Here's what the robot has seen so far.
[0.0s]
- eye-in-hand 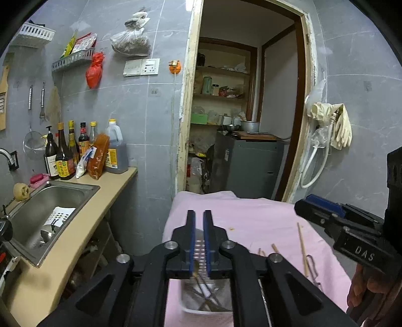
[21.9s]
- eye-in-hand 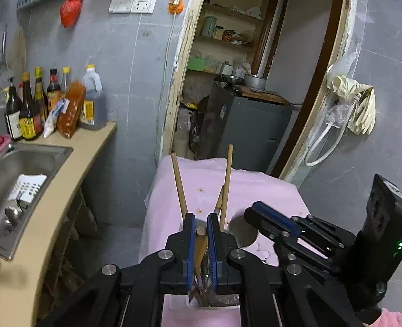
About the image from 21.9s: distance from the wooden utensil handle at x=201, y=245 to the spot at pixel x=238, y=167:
1295 mm
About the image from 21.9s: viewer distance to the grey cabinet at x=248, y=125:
1185 mm
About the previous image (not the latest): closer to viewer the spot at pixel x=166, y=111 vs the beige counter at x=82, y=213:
the beige counter at x=82, y=213
